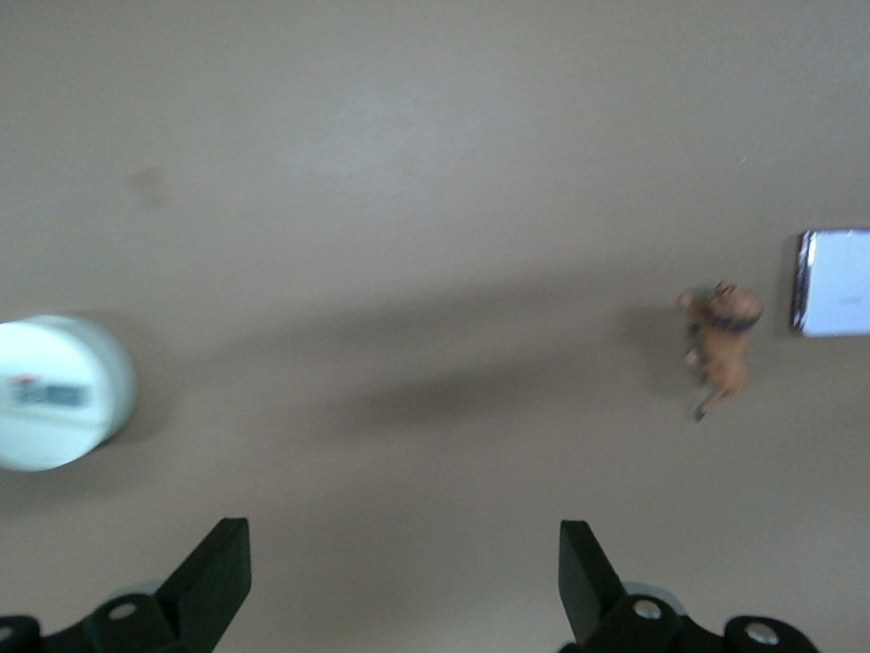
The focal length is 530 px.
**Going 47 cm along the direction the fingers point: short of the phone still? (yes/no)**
no

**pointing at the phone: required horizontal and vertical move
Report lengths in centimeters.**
right 33.7, up 8.0

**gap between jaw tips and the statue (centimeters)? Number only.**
33.4

